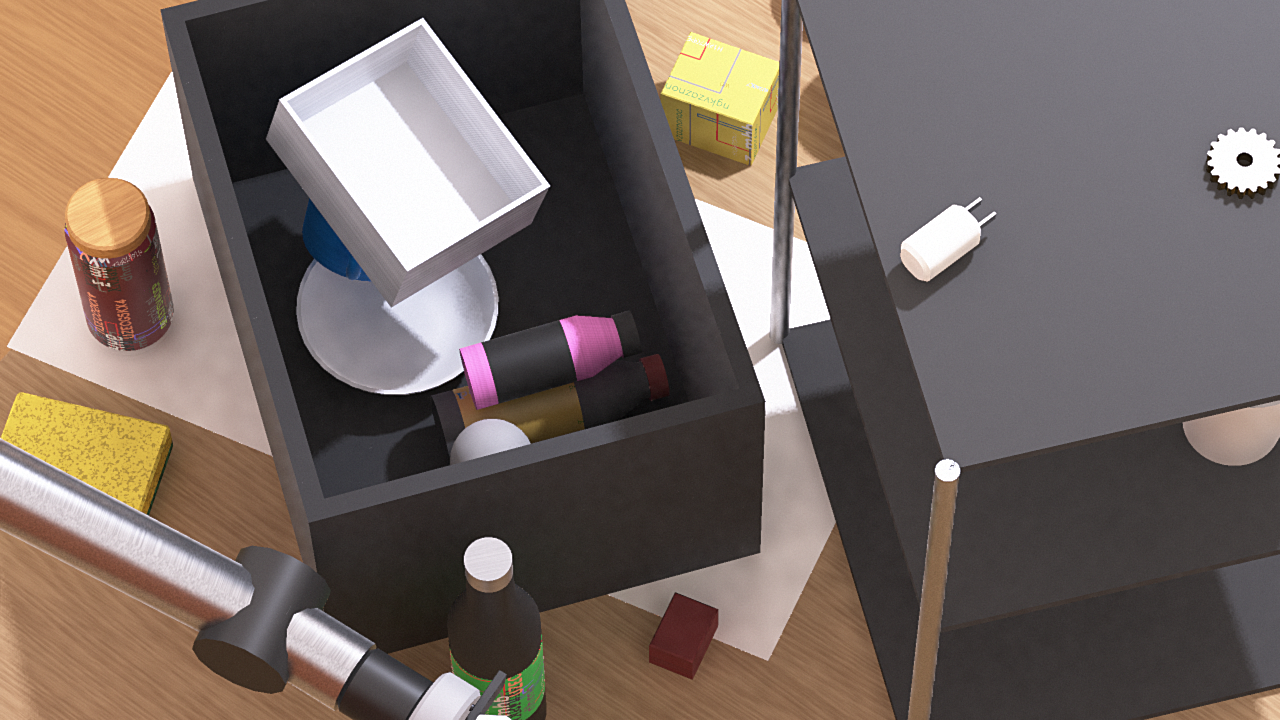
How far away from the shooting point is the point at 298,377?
3.03 meters

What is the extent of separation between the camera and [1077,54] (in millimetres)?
2630

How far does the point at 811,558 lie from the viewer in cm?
296.2

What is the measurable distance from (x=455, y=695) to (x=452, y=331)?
1.324 ft

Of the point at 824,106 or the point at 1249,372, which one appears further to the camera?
the point at 824,106

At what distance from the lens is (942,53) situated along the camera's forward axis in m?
2.63

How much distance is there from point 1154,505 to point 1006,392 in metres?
0.24

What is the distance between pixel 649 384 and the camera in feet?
9.78

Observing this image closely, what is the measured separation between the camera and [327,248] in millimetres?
2983

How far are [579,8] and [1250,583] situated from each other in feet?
2.00

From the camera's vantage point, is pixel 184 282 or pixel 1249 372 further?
pixel 184 282

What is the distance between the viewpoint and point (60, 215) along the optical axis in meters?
4.03

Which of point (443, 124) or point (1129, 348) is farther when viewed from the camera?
point (443, 124)

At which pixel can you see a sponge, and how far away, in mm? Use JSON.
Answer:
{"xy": [93, 446], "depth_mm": 2979}

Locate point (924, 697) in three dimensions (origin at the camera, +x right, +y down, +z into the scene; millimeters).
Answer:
(180, 214, 2759)

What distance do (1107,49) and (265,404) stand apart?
0.63 metres

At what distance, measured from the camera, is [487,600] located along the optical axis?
8.943ft

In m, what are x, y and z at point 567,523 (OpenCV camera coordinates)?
(-0.047, 0.107, 2.839)

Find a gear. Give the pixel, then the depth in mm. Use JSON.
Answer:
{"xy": [1249, 152], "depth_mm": 2586}
